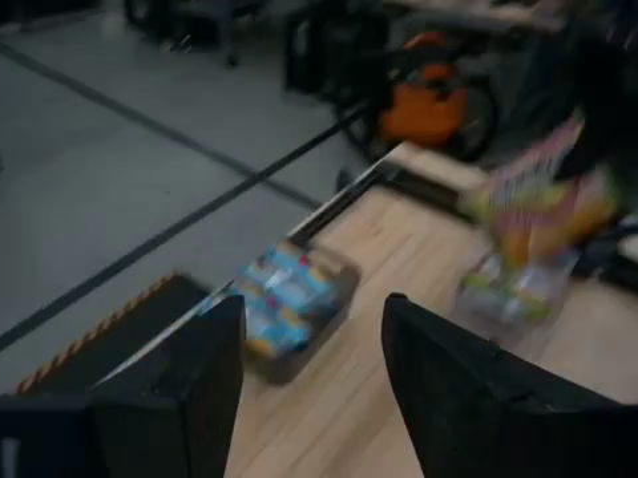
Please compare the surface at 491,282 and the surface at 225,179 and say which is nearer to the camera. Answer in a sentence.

The surface at 491,282 is closest.

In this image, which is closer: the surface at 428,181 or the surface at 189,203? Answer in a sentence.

The surface at 428,181 is closer.

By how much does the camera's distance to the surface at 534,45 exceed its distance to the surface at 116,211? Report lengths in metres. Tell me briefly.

Just about 0.70 meters.

